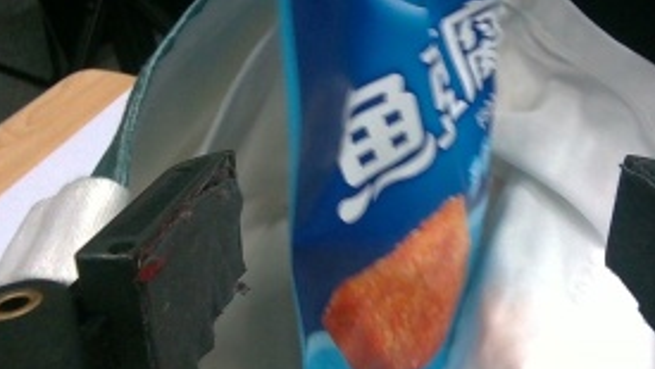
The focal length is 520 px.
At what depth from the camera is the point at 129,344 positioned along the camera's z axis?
0.228 ft

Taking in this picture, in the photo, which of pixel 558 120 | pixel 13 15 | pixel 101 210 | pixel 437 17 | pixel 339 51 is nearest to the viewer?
pixel 101 210

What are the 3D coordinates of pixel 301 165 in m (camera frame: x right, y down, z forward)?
(-0.006, -0.005, 0.125)

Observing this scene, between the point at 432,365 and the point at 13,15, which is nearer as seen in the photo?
the point at 432,365

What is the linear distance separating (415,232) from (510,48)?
0.161 m

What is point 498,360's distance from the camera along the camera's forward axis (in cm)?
21.0

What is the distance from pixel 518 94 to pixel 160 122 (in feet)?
0.673

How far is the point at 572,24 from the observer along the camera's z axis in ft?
0.859

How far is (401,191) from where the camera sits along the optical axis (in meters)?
0.166

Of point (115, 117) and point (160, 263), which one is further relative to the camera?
point (115, 117)

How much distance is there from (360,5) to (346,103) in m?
0.026

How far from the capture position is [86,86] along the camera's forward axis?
46.1cm

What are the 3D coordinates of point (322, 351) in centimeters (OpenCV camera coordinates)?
(-0.1, 5.6, 17.5)

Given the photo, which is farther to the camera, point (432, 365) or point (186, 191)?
point (432, 365)

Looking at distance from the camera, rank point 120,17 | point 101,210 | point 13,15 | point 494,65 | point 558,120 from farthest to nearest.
point 13,15 → point 120,17 → point 558,120 → point 494,65 → point 101,210

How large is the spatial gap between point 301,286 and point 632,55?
8.56 inches

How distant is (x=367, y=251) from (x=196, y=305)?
0.289 feet

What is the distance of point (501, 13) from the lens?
0.903ft

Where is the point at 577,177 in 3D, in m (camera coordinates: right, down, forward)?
(0.132, -0.004, 0.261)

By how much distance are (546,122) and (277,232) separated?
0.520 ft

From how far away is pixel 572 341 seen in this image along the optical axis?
216 millimetres

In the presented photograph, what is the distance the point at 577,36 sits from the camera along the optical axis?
264 mm

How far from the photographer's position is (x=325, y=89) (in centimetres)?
12.8
